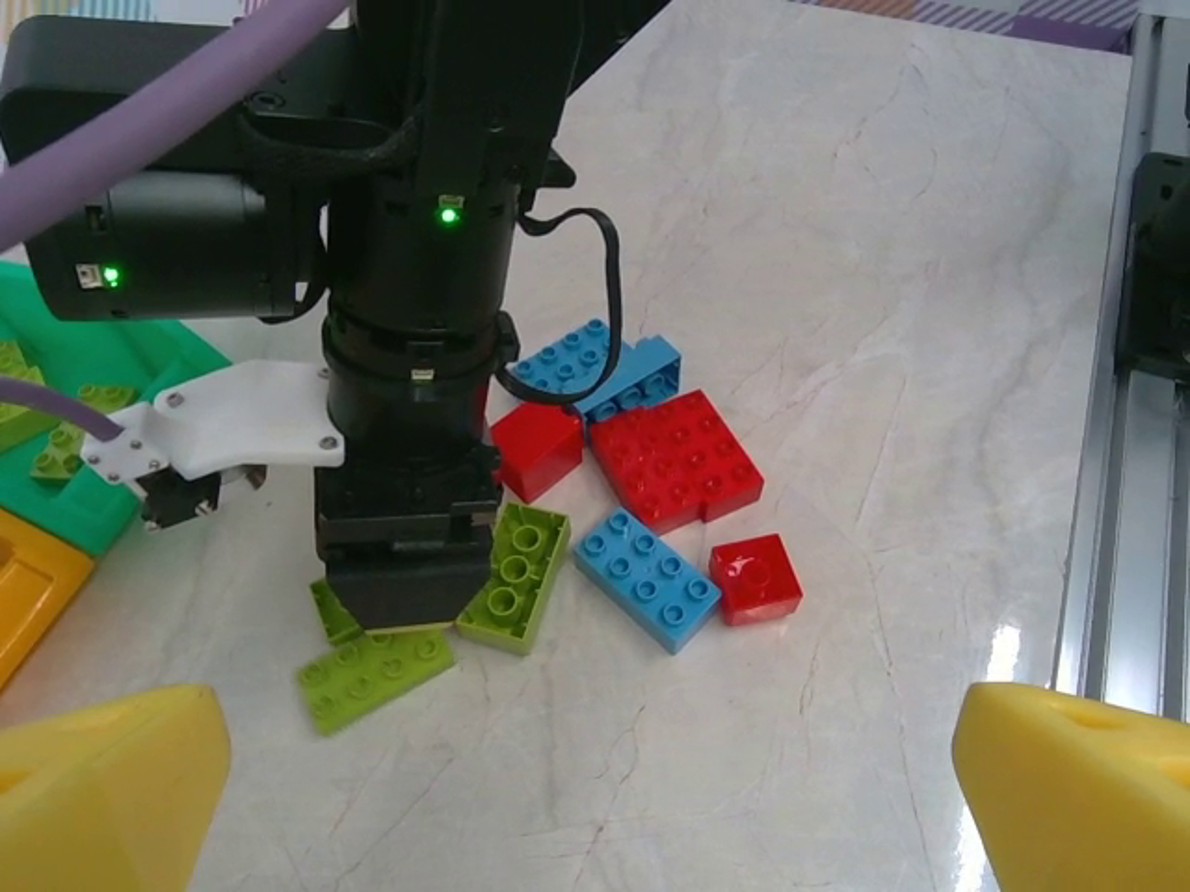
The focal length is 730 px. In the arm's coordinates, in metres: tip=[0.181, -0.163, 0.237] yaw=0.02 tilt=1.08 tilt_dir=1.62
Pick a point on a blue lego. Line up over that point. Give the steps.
Blue lego: at (638, 571)
Spot straight below the gripper: (629, 889)
Error right in the picture: about 0.010 m
Error up in the picture: about 0.121 m
Picture right, in the arm's axes = (cos(yaw), sin(yaw)) = (cos(0.02), sin(0.02)) = (1.000, 0.020)
Picture up, in the arm's axes = (-sin(yaw), cos(yaw)) = (-0.020, 1.000)
Move = error right * picture right + error up * picture up = 0.010 * (1.000, 0.020) + 0.121 * (-0.020, 1.000) = (0.008, 0.121) m
Goal = tip + move = (0.181, -0.163) + (0.008, 0.121) = (0.189, -0.042) m
Length of the move = sqrt(0.008^2 + 0.121^2) = 0.121 m
Lined up already (within 0.02 m)? 0.121 >= 0.02, so no
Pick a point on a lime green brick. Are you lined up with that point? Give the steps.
Lime green brick: at (506, 612)
Spot straight below the gripper: (629, 889)
Error right in the picture: about -0.050 m
Error up in the picture: about 0.107 m
Picture right, in the arm's axes = (cos(yaw), sin(yaw)) = (cos(0.02), sin(0.02)) = (1.000, 0.020)
Picture up, in the arm's axes = (-sin(yaw), cos(yaw)) = (-0.020, 1.000)
Move = error right * picture right + error up * picture up = -0.050 * (1.000, 0.020) + 0.107 * (-0.020, 1.000) = (-0.052, 0.106) m
Goal = tip + move = (0.181, -0.163) + (-0.052, 0.106) = (0.129, -0.057) m
Length of the move = sqrt((-0.052)^2 + 0.106^2) = 0.118 m
Lined up (within 0.02 m)? 0.118 >= 0.02, so no
